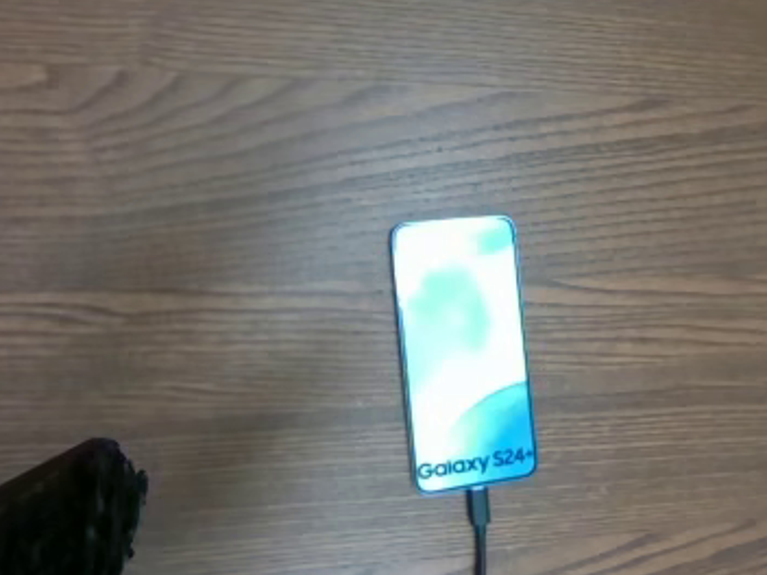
What's the grasp width for the phone @ column 456, row 258? Tell me briefly. Answer: Around 7.5 cm, I'd say.
